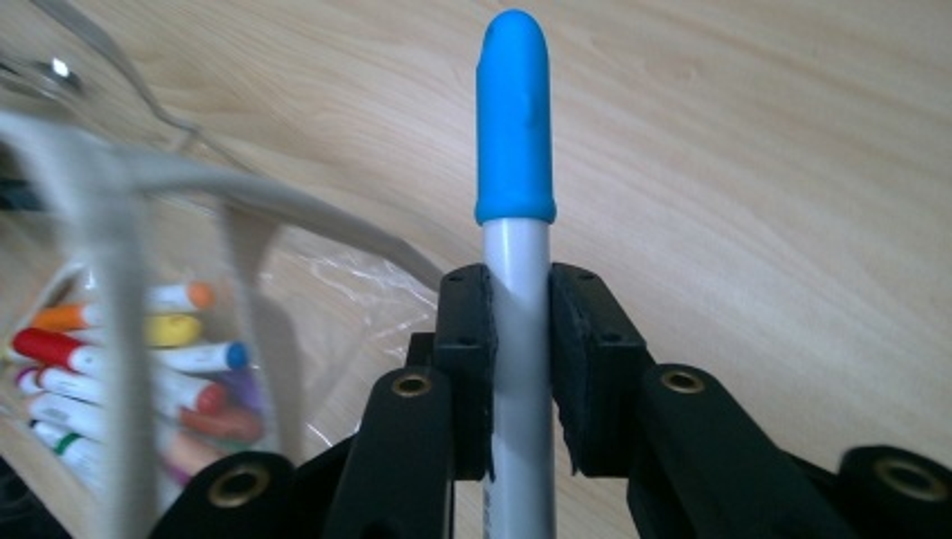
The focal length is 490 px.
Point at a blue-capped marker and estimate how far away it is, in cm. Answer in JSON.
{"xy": [513, 205], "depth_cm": 10.4}
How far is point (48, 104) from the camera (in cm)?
37.4
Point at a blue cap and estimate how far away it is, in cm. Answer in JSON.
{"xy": [513, 129], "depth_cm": 10.8}
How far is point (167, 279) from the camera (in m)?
0.306
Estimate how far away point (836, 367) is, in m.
0.236
